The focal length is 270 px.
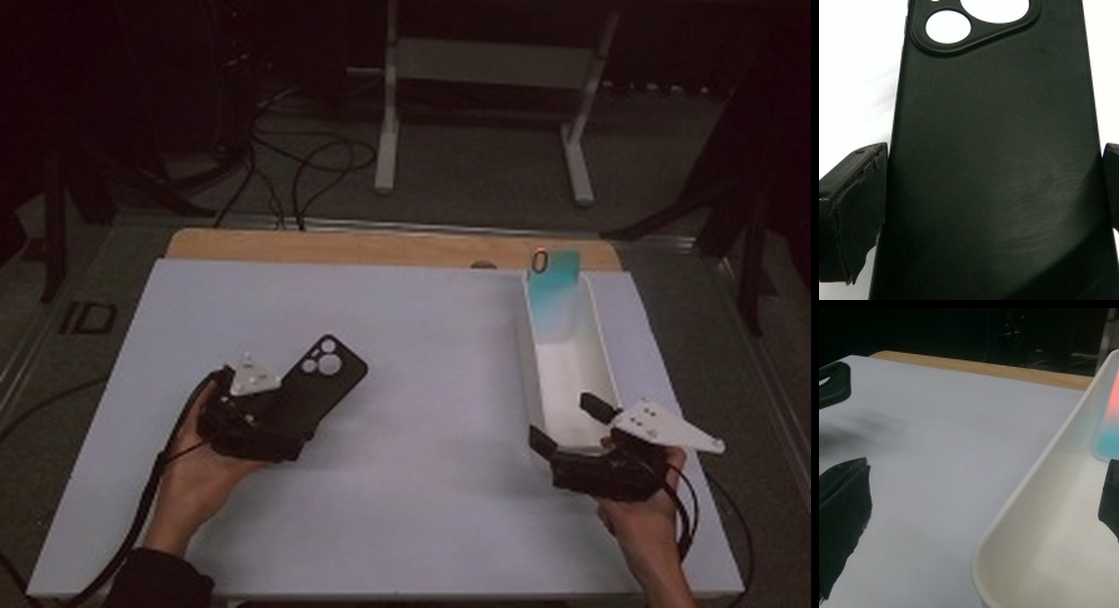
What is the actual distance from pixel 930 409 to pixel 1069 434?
252 mm

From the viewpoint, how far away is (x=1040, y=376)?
0.50 m

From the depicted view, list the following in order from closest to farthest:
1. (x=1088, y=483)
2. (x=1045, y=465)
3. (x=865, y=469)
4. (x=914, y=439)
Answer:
(x=865, y=469), (x=1045, y=465), (x=1088, y=483), (x=914, y=439)

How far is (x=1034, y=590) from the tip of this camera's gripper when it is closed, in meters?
0.12

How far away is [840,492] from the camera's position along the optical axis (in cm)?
7.4

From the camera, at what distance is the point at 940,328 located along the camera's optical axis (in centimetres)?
148.8

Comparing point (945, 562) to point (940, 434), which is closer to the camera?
point (945, 562)

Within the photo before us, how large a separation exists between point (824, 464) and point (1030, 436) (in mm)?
250

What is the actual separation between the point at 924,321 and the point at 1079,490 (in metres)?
1.48

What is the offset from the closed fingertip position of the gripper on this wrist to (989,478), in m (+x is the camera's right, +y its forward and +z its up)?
(0.017, 0.167, -0.013)

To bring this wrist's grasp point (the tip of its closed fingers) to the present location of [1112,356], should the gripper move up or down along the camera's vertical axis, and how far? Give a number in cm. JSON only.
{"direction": "up", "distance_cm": 10.2}

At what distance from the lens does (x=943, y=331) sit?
4.912ft

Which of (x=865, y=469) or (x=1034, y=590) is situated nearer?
(x=865, y=469)

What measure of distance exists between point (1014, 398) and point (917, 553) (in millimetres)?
270

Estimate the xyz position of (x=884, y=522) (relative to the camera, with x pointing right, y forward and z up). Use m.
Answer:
(-0.078, 0.246, -0.059)

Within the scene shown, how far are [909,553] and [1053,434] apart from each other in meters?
0.21

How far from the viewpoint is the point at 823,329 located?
1.17 m

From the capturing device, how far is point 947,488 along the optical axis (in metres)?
0.27

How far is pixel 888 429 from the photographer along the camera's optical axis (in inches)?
14.41

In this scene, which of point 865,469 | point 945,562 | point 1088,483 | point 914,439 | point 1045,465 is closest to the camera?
point 865,469

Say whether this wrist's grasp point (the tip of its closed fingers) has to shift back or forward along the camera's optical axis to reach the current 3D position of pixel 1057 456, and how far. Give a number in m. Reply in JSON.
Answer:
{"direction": "forward", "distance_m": 0.060}

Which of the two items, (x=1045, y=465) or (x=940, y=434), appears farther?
(x=940, y=434)

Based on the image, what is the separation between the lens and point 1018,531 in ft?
0.48

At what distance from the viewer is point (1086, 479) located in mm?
263

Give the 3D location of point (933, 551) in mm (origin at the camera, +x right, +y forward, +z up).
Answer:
(-29, 220, -76)

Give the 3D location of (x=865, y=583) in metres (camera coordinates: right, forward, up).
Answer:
(-0.079, 0.203, -0.096)

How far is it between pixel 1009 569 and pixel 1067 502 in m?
0.11
